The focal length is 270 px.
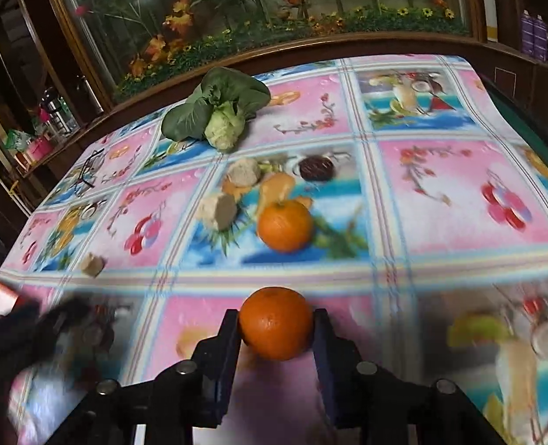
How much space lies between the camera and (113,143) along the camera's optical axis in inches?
16.40

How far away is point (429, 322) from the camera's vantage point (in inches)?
4.06

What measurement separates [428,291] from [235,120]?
0.230m

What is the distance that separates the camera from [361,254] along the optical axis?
140 millimetres

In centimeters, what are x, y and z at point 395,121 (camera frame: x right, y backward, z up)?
(11.8, -23.4, 10.2)

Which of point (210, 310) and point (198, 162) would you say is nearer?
point (210, 310)

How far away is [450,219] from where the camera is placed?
0.139m

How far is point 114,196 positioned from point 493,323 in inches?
14.47

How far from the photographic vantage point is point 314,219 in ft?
0.555

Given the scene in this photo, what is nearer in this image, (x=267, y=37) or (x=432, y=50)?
(x=432, y=50)

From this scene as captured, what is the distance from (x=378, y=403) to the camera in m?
0.051

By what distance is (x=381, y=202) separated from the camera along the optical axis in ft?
0.538

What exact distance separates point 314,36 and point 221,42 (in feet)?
1.241

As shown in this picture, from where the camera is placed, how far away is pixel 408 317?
0.108 meters

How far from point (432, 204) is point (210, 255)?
0.147 meters

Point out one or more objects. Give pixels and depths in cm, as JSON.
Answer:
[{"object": "dark date", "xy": [315, 167], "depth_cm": 19.0}]

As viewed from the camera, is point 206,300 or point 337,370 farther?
point 206,300

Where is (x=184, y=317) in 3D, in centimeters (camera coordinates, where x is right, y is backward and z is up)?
(-5.1, -14.1, -5.3)
